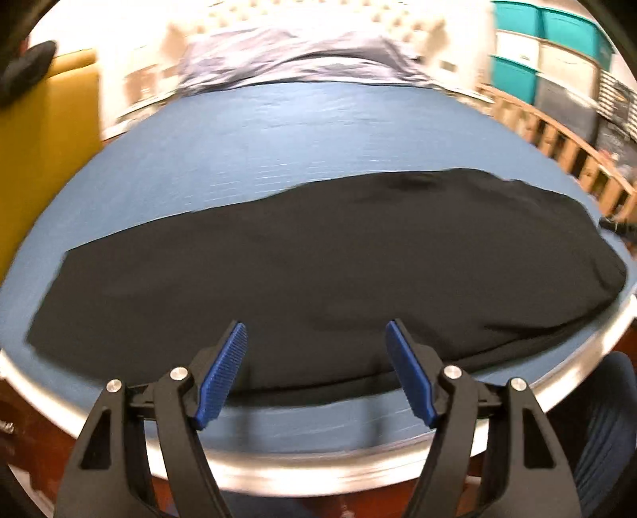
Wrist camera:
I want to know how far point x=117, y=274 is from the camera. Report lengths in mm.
approximately 197 millimeters
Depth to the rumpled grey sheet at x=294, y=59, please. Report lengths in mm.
approximately 952 millimeters
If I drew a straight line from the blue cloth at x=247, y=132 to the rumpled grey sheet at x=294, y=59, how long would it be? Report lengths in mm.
approximately 931 millimeters
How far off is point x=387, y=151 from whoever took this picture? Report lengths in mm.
approximately 368 millimeters
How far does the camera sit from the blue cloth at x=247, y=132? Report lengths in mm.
approximately 443 millimeters
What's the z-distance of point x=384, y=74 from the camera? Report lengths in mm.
approximately 1014 millimeters
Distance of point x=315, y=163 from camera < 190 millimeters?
no
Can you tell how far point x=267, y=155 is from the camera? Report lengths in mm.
approximately 354 millimeters
